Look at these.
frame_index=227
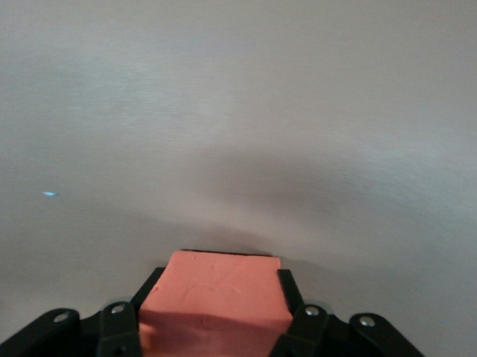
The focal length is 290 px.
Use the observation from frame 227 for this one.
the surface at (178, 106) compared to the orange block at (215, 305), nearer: The orange block at (215, 305).
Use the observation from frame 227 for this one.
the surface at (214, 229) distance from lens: 17.4 centimeters.
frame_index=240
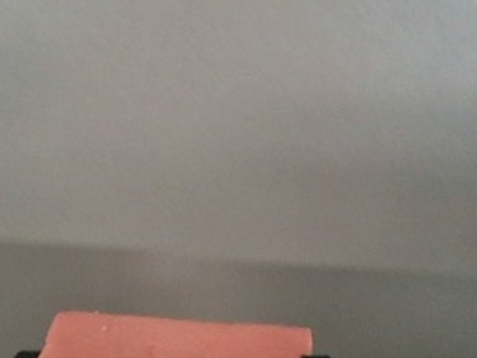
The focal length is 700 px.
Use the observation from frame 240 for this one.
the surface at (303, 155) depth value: 25.4 centimeters.
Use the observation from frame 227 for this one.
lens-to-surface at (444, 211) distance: 17.0 centimeters.
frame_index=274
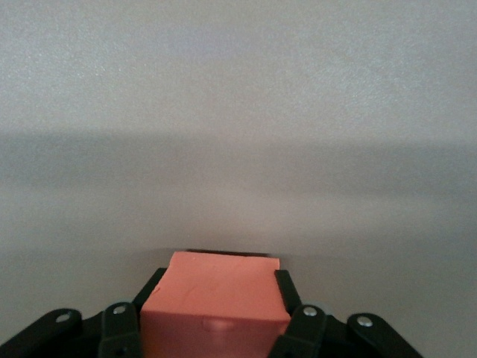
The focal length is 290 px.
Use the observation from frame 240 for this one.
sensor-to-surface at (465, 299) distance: 27.2 centimeters.
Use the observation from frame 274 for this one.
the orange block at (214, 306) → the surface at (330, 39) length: 14.0 centimeters.
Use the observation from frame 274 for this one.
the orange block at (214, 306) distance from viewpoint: 11.9 centimeters.
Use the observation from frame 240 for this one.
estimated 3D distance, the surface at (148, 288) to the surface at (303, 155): 7.5 centimeters.
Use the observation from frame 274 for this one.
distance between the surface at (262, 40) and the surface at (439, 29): 9.0 centimeters.
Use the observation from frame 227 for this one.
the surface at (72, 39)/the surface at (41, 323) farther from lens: The surface at (72, 39).
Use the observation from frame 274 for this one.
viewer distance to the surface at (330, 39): 14.7 centimeters.
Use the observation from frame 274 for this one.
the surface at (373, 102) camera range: 15.4 centimeters.
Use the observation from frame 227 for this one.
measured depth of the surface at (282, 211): 17.2 centimeters.
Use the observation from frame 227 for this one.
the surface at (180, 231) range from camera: 17.5 centimeters.
